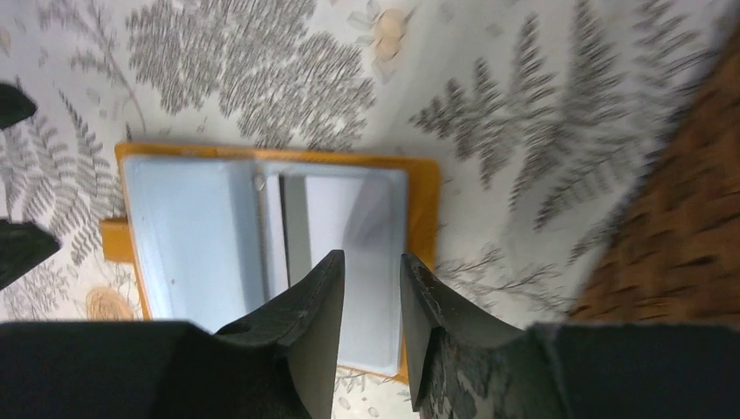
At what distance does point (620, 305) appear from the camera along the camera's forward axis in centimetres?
11.2

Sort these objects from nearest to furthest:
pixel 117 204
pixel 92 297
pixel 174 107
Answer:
pixel 174 107, pixel 117 204, pixel 92 297

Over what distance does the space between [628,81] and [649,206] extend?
0.042 m

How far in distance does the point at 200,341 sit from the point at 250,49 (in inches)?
5.92

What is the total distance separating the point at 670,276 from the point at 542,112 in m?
0.066

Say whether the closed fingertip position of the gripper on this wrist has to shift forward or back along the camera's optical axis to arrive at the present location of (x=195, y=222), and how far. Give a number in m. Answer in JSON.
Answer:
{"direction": "forward", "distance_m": 0.024}

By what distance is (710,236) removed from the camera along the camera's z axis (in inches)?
3.50

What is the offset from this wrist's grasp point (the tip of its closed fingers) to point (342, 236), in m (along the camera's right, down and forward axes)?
(-0.012, -0.009, 0.010)

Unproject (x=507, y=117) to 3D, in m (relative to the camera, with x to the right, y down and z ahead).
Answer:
(0.049, -0.035, 0.137)

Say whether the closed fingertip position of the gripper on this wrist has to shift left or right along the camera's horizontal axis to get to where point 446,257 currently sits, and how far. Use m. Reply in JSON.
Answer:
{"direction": "right", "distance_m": 0.031}

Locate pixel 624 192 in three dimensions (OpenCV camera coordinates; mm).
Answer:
(89, -8, 133)

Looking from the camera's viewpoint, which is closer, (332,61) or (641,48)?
(641,48)

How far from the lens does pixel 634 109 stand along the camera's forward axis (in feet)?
0.413

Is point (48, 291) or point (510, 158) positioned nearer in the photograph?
point (510, 158)

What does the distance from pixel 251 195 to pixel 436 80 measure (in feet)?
0.299

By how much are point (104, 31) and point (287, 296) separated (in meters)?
0.168

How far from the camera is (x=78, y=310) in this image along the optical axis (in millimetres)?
232

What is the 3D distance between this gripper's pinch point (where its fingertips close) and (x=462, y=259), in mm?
38

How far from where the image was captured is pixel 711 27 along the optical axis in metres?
0.115

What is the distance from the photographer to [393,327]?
0.550 feet

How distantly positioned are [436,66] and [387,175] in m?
0.044

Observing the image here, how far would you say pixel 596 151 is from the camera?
0.132 m

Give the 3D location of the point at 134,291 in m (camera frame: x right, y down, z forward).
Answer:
(-0.137, 0.044, 0.214)

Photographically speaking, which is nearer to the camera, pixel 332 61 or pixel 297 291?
pixel 297 291

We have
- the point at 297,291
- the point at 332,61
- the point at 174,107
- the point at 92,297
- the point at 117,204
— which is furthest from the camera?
the point at 92,297

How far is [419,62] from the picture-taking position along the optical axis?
0.462 feet

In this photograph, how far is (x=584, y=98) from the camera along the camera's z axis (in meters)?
0.129
